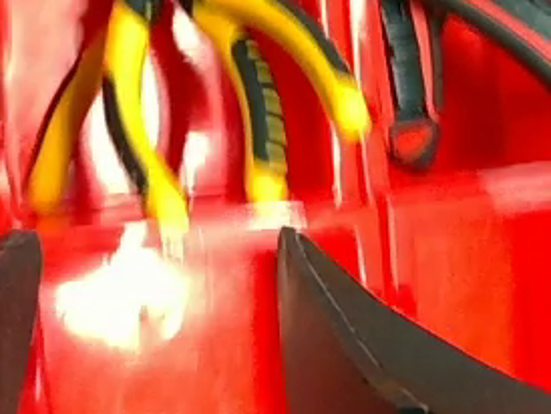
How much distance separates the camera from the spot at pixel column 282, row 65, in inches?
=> Around 10.5 inches.
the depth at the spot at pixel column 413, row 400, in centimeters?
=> It's 7.6 centimeters away.
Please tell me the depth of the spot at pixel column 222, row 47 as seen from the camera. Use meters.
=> 0.272 meters, roughly.
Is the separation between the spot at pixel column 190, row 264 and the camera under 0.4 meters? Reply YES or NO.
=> YES.
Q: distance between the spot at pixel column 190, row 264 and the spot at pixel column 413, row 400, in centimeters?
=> Just about 17.6 centimeters.
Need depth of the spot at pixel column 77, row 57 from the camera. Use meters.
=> The depth is 0.305 meters.
